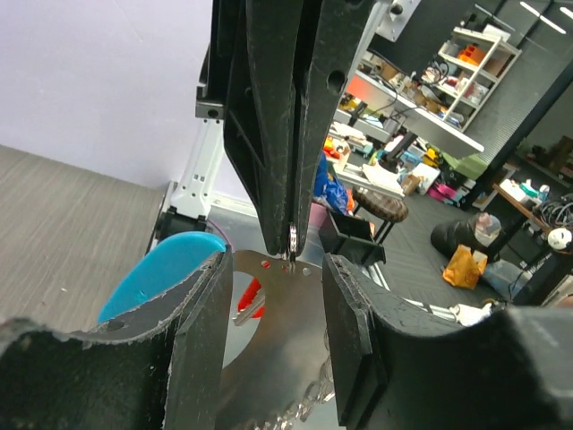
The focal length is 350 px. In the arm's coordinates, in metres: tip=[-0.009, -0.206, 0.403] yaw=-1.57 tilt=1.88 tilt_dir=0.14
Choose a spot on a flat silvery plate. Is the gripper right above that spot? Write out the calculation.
Flat silvery plate: at (282, 309)
Where the gripper would land: (270, 276)
Offset right in the image ≈ 0.009 m
Offset up in the image ≈ -0.009 m
Image right, in the arm's axes = (cos(yaw), sin(yaw)) = (cos(-1.57), sin(-1.57)) = (0.001, -1.000)
Image up, in the arm's axes = (-sin(yaw), cos(yaw)) = (1.000, 0.001)
Move = offset right · image right + offset up · image up = 0.009 · (0.001, -1.000) + (-0.009) · (1.000, 0.001) = (-0.009, -0.009) m
Goal = tip + move = (-0.009, -0.206) + (-0.009, -0.009) = (-0.018, -0.215) m
Distance to move = √((-0.009)² + (-0.009)²) = 0.013 m
Lined up (within 0.02 m)? 0.013 < 0.02, so yes
